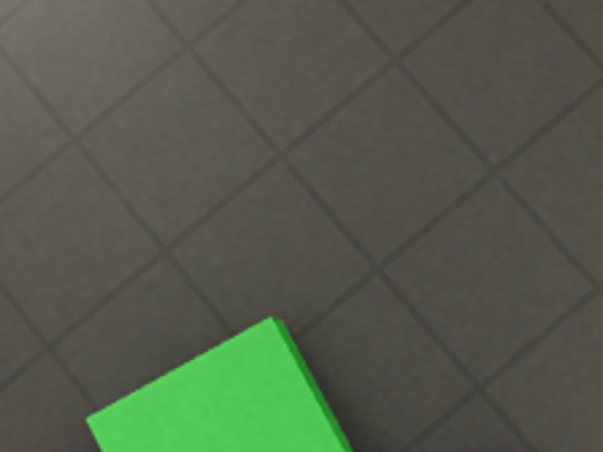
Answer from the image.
The range from the camera to pixel (x=406, y=342) is 10.9 centimeters.
Pixel (x=406, y=342) and pixel (x=531, y=12) are 6.6 centimeters apart.
A straight line from pixel (x=20, y=336) to pixel (x=469, y=47) would be 10.0 centimeters long.
